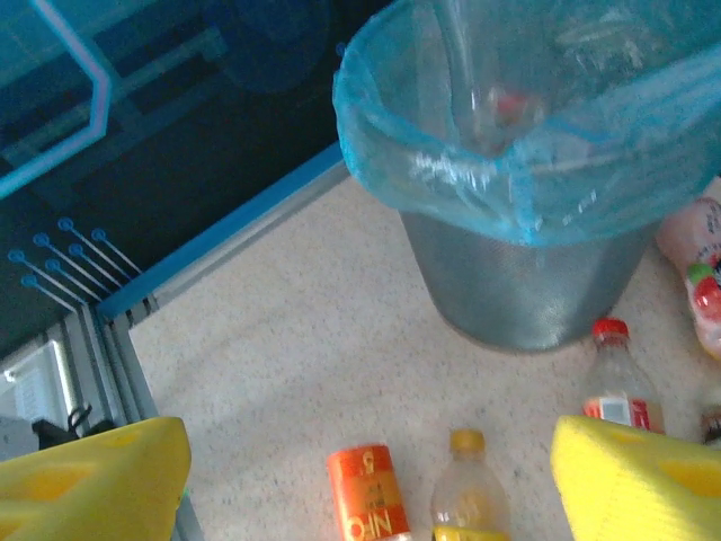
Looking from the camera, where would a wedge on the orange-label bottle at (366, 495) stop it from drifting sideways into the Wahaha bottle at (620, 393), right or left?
Right.
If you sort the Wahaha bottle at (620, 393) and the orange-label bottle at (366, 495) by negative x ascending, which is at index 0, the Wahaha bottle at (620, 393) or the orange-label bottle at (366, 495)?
The Wahaha bottle.
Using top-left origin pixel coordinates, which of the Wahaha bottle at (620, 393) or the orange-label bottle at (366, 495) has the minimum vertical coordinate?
The Wahaha bottle.
